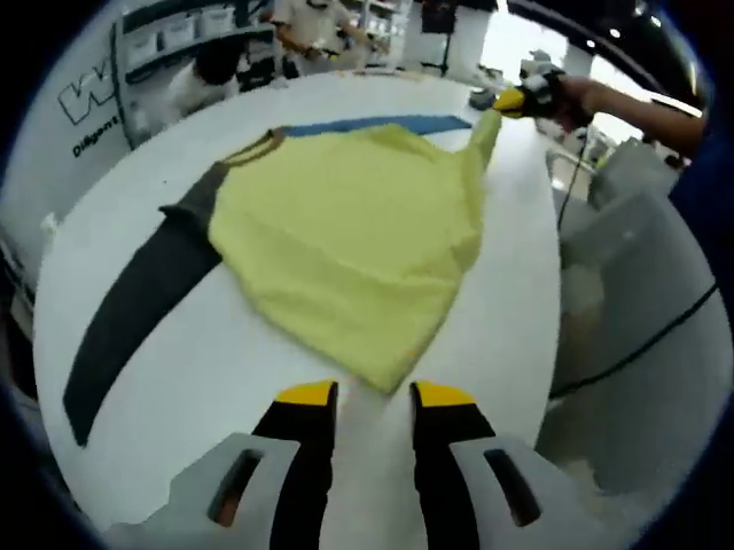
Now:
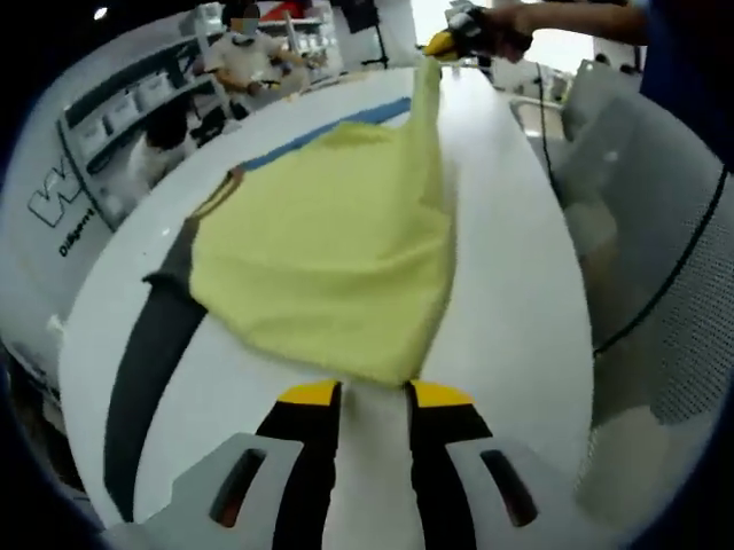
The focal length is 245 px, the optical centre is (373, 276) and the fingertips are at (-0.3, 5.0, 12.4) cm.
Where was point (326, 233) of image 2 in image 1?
[355, 226]
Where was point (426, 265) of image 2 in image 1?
[432, 296]
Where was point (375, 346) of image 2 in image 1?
[372, 352]
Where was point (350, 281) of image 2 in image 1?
[364, 284]
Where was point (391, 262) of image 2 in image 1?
[406, 282]
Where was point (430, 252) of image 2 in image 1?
[441, 287]
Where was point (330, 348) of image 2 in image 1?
[333, 341]
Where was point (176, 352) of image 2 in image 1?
[176, 292]
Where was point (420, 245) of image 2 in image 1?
[435, 277]
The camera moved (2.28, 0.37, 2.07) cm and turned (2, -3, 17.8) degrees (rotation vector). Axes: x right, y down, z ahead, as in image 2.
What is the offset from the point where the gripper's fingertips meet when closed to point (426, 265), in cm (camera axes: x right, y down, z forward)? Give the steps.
Same point in image 1: (432, 296)
Lens distortion: small
With the camera's turn undone = (432, 296) rotated by (-2, 3, -17.8) degrees = (450, 284)
Disparity in x = 450 − 426 = 24 px
Pixels from centre = 450 − 373 = 77 px
Depth = (focal length × move right − pixels from centre × move ahead) / disparity = (245 × 2.28 − 77 × 2.07) / 24 = (558.6 − 159.39) / 24 = 399.21 / 24 = 16.6 cm
Right of the camera = (x − centre x) × depth / focal length = (426 − 373) × 16.6 / 245 = 3.6 cm
Down from the camera = (y − centre y) × depth / focal length = (265 − 276) × 16.6 / 245 = -0.7 cm
From the fingertips = (right, down, depth) − fingertips = (3.6, -0.7, 16.6) − (-0.3, 5.0, 12.4) = (3.9, -5.7, 4.2) cm
Between the fingers? no
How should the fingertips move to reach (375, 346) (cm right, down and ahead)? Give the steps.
Same point in image 1: (372, 352)
Lens distortion: small
With the camera's turn undone = (372, 352) rotated by (-2, 3, -17.8) degrees = (410, 356)
Disparity in x = 410 − 375 = 35 px
Pixels from centre = 410 − 373 = 37 px
Depth = (focal length × move right − pixels from centre × move ahead) / disparity = (245 × 2.28 − 37 × 2.07) / 35 = (558.6 − 76.59) / 35 = 482.01 / 35 = 13.8 cm
Right of the camera ≈ 0.1 cm
Down from the camera ≈ 4.1 cm
From the fingertips = (right, down, depth) − fingertips = (0.1, 4.1, 13.8) − (-0.3, 5.0, 12.4) = (0.4, -0.9, 1.4) cm
Between the fingers? maybe
